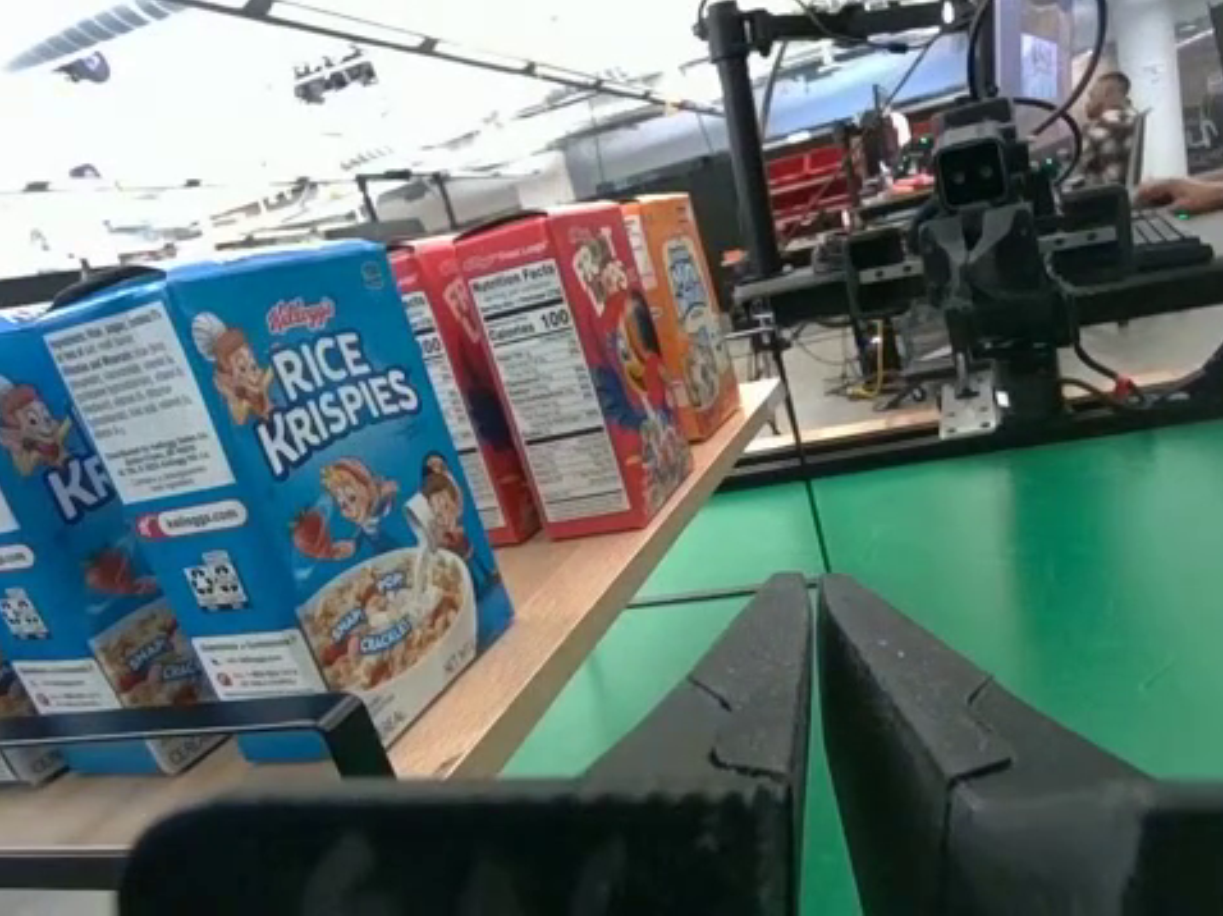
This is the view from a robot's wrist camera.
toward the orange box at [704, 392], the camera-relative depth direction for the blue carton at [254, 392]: farther
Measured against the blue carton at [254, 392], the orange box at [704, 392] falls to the right in the image.
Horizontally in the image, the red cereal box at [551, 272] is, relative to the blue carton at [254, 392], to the right.
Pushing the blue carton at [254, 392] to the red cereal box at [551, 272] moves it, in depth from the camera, farther
